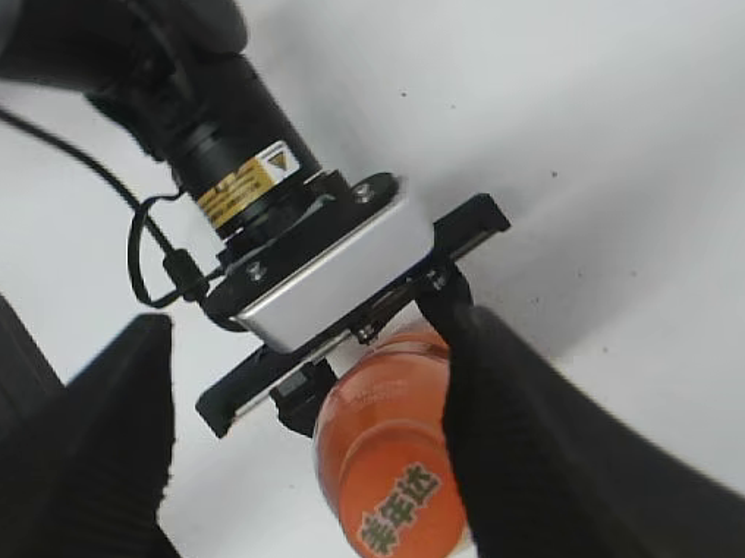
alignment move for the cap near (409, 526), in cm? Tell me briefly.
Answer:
2.2 cm right and 5.6 cm down.
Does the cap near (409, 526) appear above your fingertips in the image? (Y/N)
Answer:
N.
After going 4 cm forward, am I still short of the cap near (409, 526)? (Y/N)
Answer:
N
